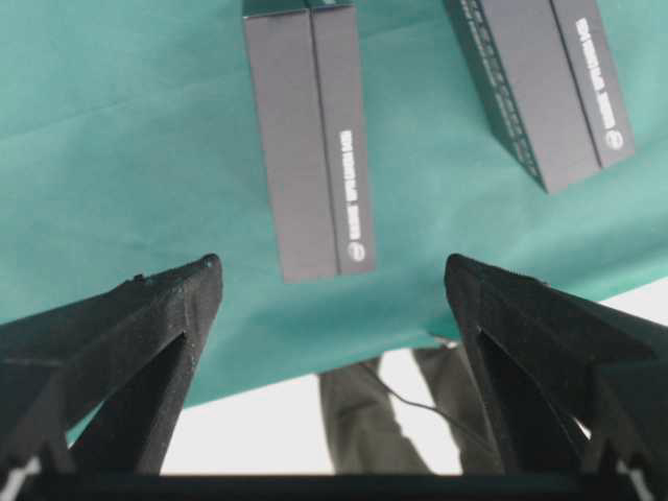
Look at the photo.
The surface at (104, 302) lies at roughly 123 mm from the camera.
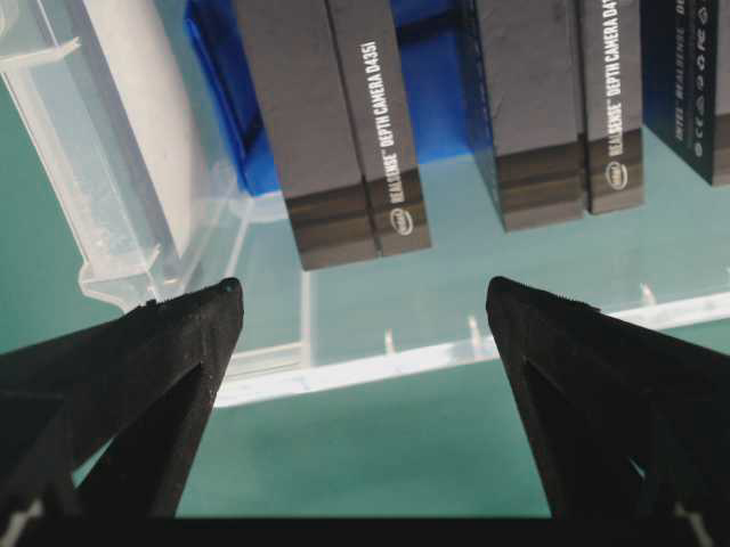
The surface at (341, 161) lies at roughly 263 mm from the camera.
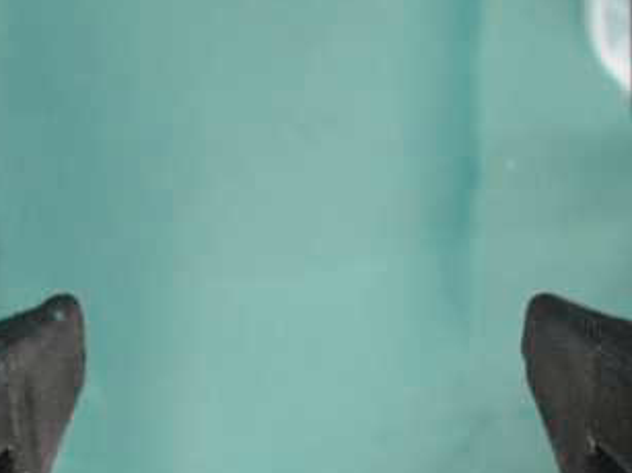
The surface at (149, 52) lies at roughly 405 mm from the camera.
